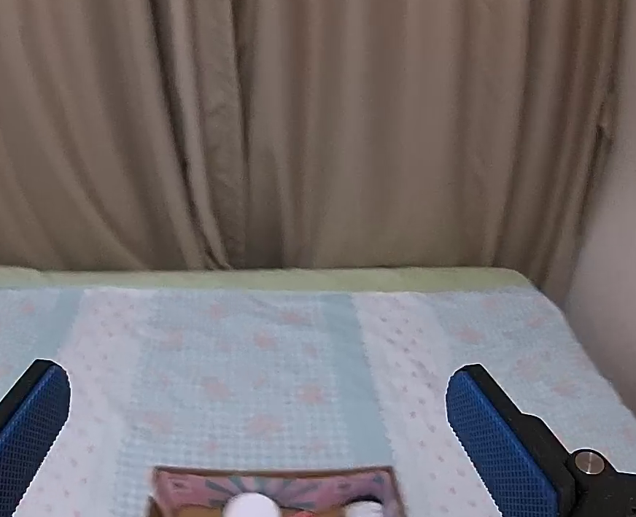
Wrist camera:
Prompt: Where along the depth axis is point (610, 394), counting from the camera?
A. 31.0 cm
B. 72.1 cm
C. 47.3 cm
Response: B.

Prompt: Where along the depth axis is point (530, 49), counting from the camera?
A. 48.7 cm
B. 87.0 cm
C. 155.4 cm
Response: B.

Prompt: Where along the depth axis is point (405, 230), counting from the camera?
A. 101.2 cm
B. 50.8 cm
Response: A.

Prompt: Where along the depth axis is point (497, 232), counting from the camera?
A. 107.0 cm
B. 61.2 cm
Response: A.

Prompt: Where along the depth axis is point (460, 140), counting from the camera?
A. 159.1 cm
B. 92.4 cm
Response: B.

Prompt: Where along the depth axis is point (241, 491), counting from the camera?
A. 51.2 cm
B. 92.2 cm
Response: A.

